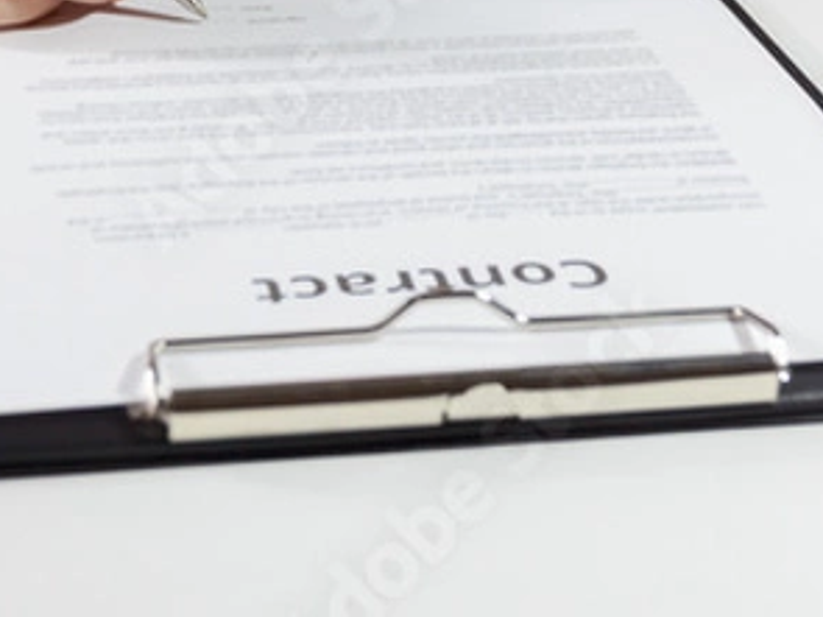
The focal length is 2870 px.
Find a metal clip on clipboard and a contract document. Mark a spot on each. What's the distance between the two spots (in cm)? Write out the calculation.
Metal clip on clipboard: at (461, 386), depth ≈ 53.3 cm
Contract document: at (369, 157), depth ≈ 60.6 cm
Offset across the image ≈ 4.4 cm
Depth offset = 60.6 - 53.3 = 7.3 cm
Distance = sqrt(offset across the image^2 + depth offset^2) = sqrt(4.4^2 + 7.3^2) = 8.5 cm
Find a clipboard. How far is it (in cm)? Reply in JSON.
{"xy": [408, 406], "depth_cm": 53.3}
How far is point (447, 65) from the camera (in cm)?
65.3
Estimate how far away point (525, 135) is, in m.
0.616
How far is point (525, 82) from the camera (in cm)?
64.4
